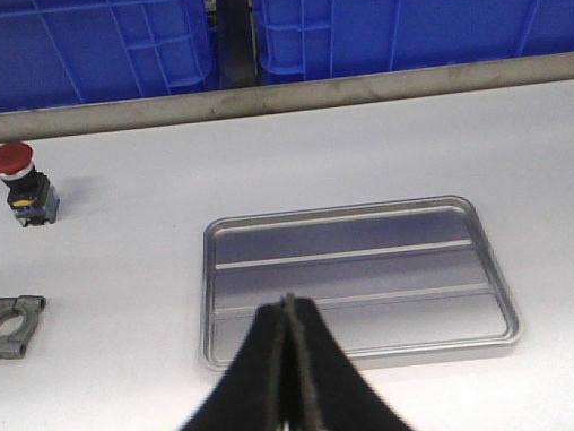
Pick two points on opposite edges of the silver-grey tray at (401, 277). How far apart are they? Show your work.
True span: about 23.1 cm
Opposite edges: (204, 302), (500, 272)
Span in the image = sqrt((500 - 204)^2 + (302 - 272)^2) = 298 px
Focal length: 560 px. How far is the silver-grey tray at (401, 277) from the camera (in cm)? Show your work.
Depth = focal length * true span / span in the image = 560 * 23.1 / 298 = 43.4 cm
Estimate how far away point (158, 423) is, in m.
0.38
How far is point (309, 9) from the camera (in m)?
0.52
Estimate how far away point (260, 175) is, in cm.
54.1
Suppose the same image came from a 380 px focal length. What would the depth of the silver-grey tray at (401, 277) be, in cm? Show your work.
Depth = focal length * true span / span in the image = 380 * 23.1 / 298 = 29.5 cm
